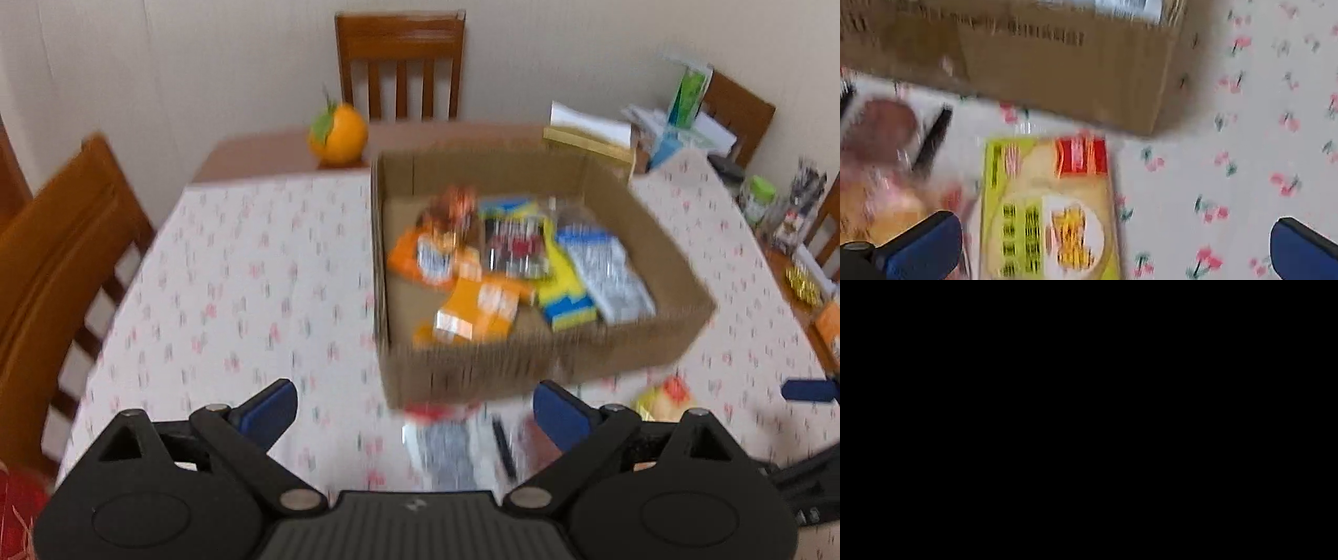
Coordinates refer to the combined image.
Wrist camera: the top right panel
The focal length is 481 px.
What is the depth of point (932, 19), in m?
0.21
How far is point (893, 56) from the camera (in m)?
0.24
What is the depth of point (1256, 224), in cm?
22.4
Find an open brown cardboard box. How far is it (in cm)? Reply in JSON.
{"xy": [979, 46], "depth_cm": 22.0}
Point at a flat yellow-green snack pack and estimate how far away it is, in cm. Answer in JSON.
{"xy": [1049, 224], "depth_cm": 19.6}
